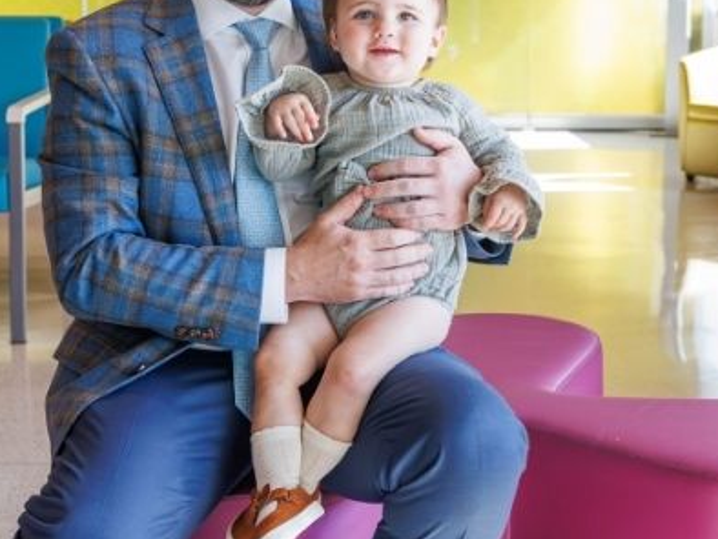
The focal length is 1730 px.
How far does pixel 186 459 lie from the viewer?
7.26 feet

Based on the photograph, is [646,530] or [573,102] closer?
[646,530]

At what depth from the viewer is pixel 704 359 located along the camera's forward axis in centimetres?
488

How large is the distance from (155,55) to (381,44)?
31 centimetres

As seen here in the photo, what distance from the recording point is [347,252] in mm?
2222

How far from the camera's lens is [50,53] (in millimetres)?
2358

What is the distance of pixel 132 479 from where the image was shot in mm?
2162

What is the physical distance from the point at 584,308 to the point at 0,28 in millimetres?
2222

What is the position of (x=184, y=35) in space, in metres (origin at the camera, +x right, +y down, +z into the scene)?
(-0.23, -0.32, 2.33)

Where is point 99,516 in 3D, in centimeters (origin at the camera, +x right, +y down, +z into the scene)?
(-32, 31, 213)

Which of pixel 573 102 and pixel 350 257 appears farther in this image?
pixel 573 102

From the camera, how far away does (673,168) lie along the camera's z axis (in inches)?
391

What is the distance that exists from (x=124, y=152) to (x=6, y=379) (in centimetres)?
259

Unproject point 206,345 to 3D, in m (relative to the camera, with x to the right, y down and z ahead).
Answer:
(-0.20, 0.10, 2.23)

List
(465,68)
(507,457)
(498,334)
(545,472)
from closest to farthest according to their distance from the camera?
(507,457), (545,472), (498,334), (465,68)

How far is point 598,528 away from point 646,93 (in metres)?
9.74

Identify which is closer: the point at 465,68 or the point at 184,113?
the point at 184,113

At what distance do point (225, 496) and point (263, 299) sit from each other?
0.92 feet

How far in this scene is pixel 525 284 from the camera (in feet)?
20.2

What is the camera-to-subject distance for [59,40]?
7.64 ft

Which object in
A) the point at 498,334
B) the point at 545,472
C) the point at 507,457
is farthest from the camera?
the point at 498,334

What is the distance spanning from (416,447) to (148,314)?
384mm

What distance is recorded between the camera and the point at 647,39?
1193cm
